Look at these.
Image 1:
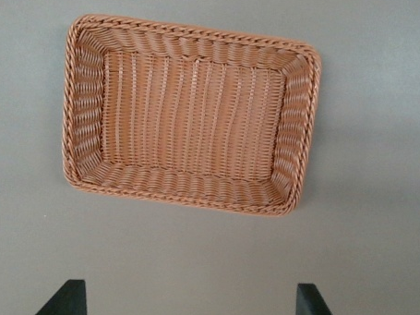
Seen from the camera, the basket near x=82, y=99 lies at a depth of 0.516 m.
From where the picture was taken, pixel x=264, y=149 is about 0.555 m away.
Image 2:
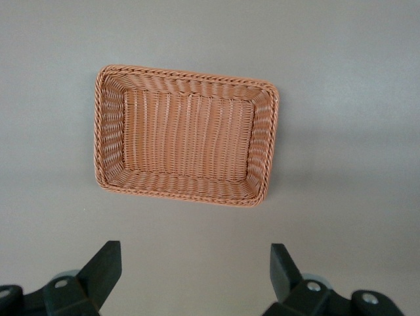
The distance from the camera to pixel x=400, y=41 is 0.505 m.
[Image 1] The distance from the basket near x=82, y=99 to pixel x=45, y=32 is 0.126 m.
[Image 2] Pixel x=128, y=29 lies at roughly 0.511 m from the camera.
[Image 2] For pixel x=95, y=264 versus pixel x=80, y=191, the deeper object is pixel x=80, y=191.
